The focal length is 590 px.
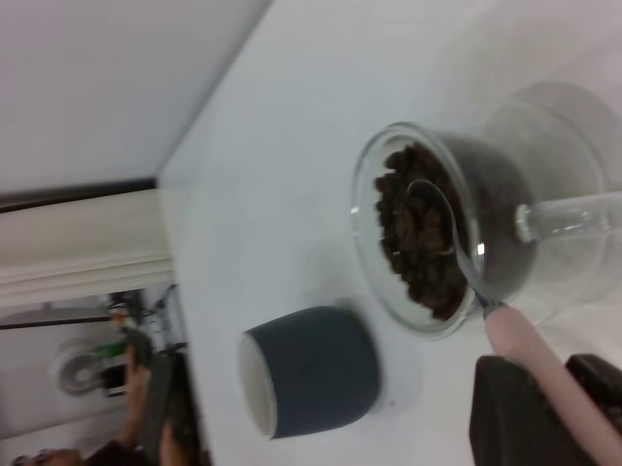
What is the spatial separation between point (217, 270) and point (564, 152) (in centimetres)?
59.7

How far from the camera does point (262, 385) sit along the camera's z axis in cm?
44.0

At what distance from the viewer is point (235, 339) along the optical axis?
2.543 ft

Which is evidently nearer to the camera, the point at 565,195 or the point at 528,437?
the point at 528,437

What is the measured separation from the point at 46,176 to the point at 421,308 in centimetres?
86.3

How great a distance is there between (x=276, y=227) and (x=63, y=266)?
1.868 feet

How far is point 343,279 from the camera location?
465 mm

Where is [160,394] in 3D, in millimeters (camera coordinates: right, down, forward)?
(-393, 425, 1611)

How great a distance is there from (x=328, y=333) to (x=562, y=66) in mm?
246

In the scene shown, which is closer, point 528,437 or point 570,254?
point 528,437

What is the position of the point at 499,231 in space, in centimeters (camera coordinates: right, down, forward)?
(6.8, -0.2, 21.0)

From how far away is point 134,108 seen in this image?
734mm

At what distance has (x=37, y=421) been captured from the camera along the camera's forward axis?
278.5cm

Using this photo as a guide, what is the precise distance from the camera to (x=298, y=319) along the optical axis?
0.44m

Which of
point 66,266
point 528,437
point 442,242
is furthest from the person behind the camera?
point 66,266

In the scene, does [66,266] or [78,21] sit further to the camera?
[66,266]

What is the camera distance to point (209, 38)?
58.8 centimetres

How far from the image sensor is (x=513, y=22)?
0.883 ft

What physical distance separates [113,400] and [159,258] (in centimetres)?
207.9

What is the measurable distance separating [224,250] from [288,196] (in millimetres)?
244

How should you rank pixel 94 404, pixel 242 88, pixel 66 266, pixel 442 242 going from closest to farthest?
pixel 442 242
pixel 242 88
pixel 66 266
pixel 94 404

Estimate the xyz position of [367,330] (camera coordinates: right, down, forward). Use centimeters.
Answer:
(4.6, 6.9, 44.3)

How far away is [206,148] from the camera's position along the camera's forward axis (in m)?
0.74
